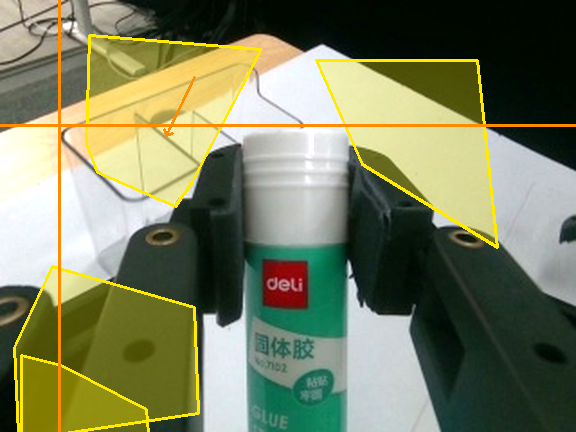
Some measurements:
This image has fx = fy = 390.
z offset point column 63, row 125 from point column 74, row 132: 176mm.
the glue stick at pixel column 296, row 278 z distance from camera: 90mm.
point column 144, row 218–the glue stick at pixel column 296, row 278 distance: 109mm.
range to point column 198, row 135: 248mm.
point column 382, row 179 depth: 90mm.
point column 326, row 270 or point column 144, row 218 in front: Point column 326, row 270.
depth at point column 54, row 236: 256mm.
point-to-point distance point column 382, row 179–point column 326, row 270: 25mm.
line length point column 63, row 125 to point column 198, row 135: 195mm.
